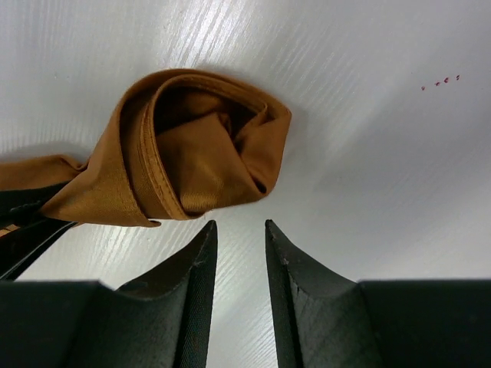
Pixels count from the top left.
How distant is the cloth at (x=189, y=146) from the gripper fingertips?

0.046 m.

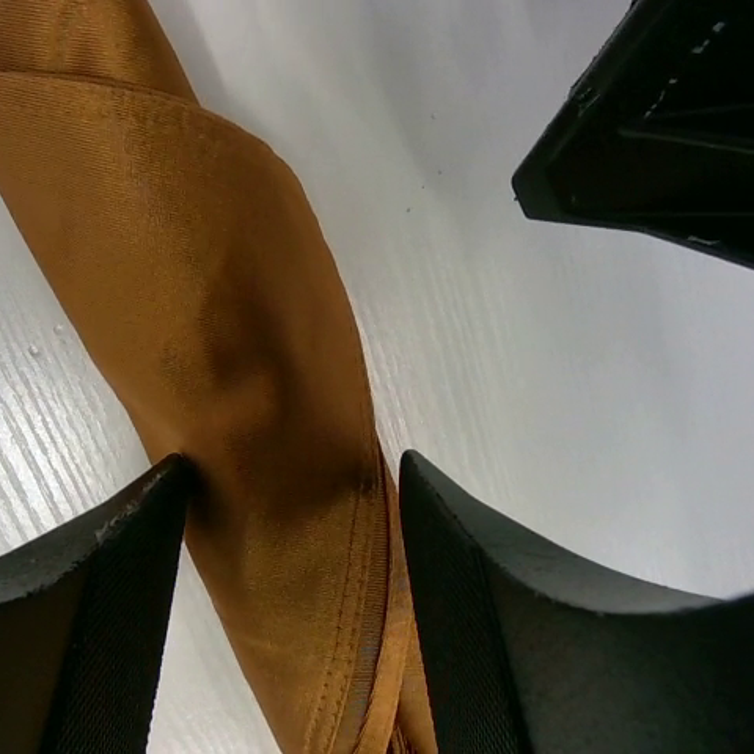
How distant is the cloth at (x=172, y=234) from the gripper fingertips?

0.059 m.

